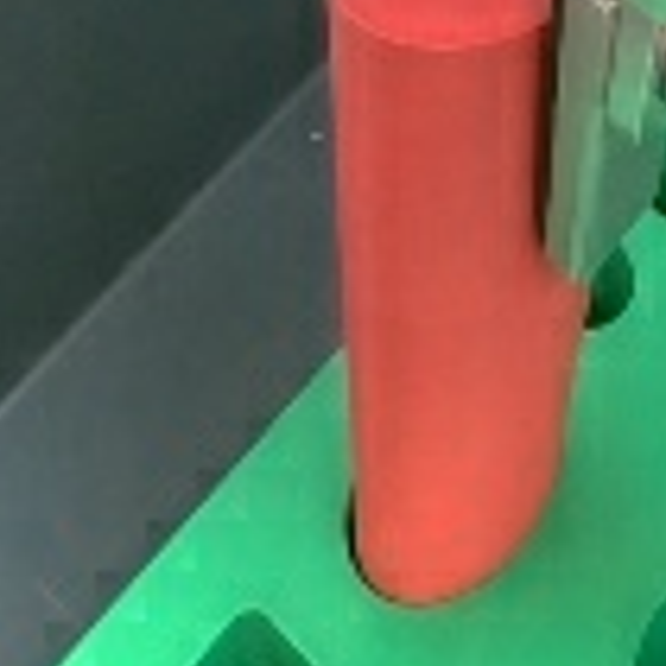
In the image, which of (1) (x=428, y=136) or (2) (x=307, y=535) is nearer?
(1) (x=428, y=136)

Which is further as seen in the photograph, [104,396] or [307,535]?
[104,396]

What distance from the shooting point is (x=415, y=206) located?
0.127m

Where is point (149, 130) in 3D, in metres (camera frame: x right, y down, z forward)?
(-0.057, -0.048, 0.317)

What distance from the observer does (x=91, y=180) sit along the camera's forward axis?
0.307 m

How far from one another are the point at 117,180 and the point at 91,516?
8.1 centimetres

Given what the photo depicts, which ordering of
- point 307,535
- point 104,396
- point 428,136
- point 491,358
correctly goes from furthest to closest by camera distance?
point 104,396 → point 307,535 → point 491,358 → point 428,136

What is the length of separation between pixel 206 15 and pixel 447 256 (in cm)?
21.2

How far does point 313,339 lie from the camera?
30.2 cm

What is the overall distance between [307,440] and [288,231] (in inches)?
4.45

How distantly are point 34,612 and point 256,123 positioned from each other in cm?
14.7

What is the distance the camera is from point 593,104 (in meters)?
0.113

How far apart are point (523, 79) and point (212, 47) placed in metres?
0.228

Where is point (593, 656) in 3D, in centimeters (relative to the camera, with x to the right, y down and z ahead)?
(5.1, 4.7, 18.9)

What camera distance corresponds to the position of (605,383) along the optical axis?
22.1cm

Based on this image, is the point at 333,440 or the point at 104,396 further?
the point at 104,396

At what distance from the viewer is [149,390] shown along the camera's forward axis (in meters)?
0.297

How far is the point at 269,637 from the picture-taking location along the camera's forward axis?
205mm

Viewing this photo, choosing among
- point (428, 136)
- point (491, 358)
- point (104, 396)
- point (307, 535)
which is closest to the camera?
point (428, 136)

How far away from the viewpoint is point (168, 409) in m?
0.293

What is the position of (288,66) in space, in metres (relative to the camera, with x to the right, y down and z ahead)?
(-0.015, -0.071, 0.354)

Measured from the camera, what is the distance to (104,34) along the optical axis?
29.9cm

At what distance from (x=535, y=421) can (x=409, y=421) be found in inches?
0.93
